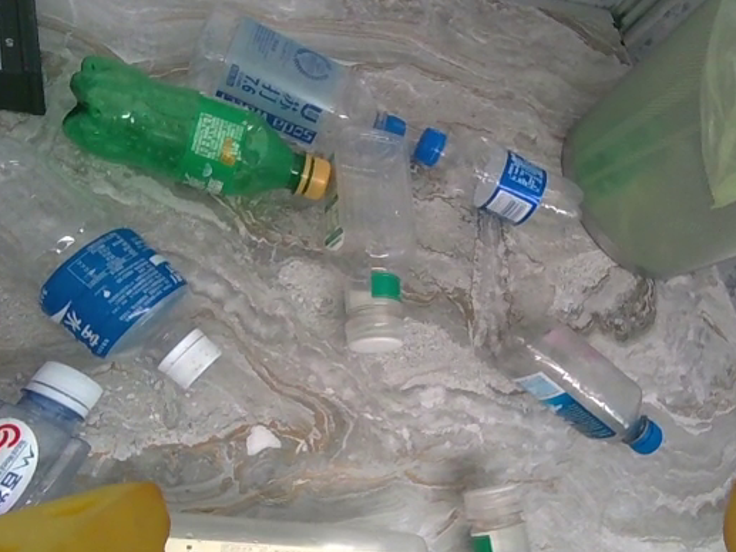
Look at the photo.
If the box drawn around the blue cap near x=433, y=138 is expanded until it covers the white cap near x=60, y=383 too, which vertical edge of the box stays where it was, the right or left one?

right

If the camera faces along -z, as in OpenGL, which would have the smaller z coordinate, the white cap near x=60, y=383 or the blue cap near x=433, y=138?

the blue cap

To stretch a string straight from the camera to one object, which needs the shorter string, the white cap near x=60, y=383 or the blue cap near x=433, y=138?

the white cap

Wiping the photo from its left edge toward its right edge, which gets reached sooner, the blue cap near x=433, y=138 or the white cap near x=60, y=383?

the white cap

